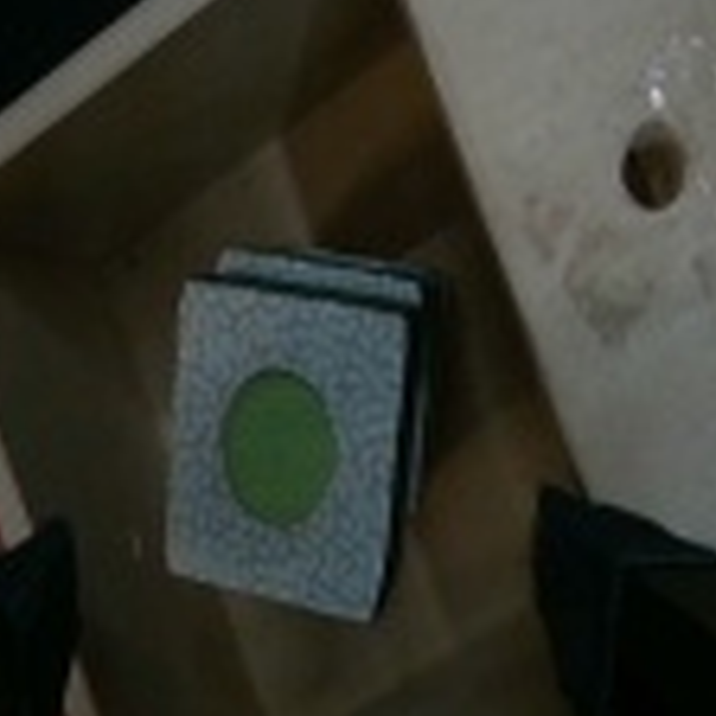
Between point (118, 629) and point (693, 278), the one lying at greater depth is point (118, 629).
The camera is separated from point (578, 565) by 13.1 centimeters.
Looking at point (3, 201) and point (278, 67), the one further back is point (278, 67).
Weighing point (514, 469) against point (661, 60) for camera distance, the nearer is point (661, 60).
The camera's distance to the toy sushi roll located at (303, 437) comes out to 16.9 centimeters.
